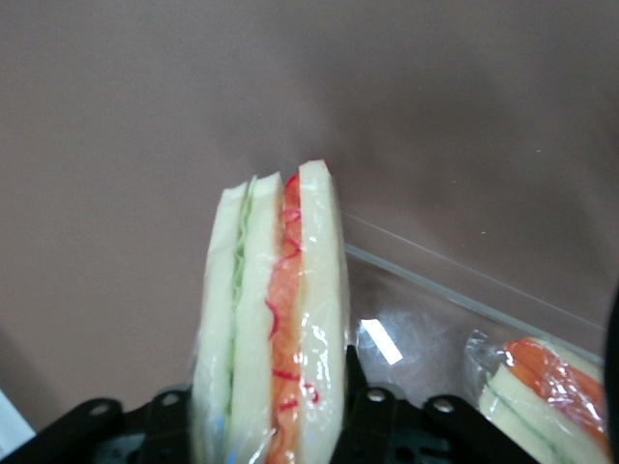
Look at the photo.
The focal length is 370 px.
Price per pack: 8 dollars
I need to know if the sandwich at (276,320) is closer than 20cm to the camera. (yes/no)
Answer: Yes
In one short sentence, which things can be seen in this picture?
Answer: Two wrapped sandwiches, black gripper parts, a clear panel and a plain brownish-grey surface are in view.
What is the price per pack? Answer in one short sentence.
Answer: The price per pack is 8 dollars.
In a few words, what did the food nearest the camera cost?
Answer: Can't tell from the photo.
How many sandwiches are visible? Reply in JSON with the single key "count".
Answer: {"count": 2}
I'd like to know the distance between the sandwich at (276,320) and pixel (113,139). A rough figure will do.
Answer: That's roughly 29cm.
